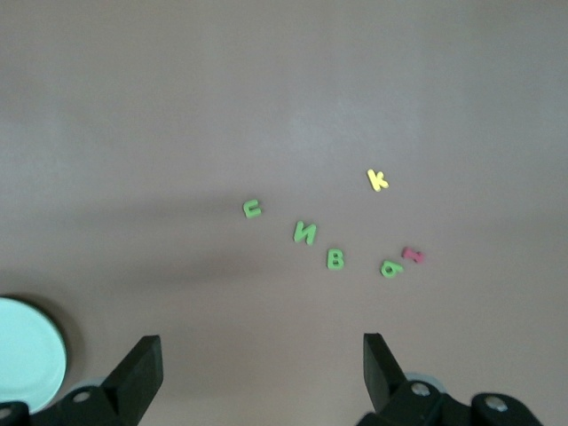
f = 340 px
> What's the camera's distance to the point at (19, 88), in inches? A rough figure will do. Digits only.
20
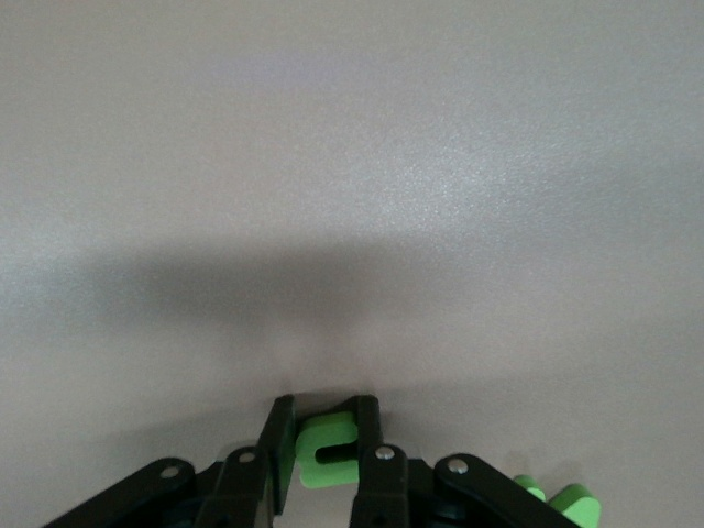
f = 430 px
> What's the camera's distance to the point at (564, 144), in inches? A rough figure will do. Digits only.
6
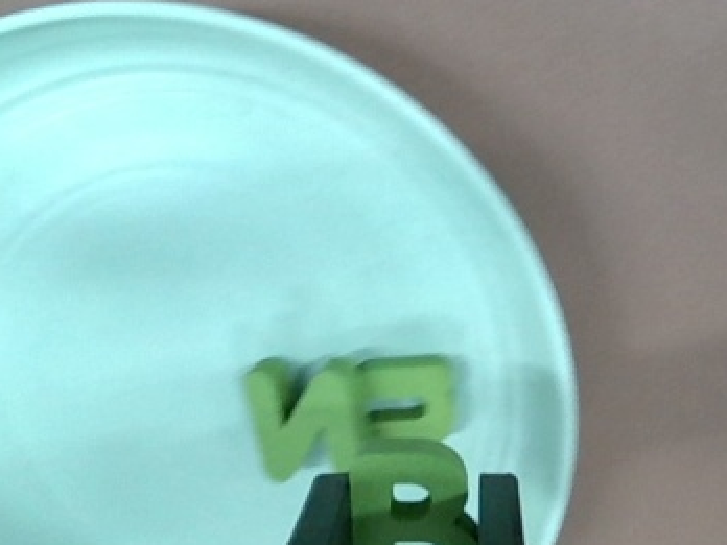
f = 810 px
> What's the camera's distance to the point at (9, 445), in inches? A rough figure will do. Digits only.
9
